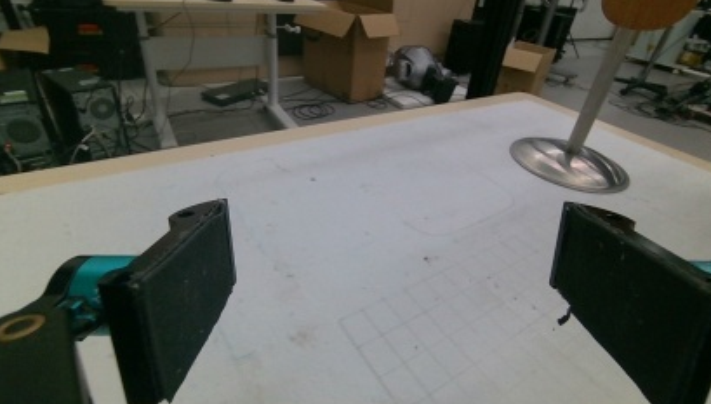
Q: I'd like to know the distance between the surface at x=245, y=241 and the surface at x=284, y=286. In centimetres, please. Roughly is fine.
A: 6 centimetres
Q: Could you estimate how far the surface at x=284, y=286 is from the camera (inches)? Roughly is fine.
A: 11 inches
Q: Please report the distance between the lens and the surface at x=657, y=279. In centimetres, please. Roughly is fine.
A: 7 centimetres
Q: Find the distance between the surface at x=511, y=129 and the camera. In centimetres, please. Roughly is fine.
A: 58 centimetres
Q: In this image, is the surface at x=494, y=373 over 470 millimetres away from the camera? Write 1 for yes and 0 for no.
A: 0
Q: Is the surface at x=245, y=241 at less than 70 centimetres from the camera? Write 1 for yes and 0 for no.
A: 1
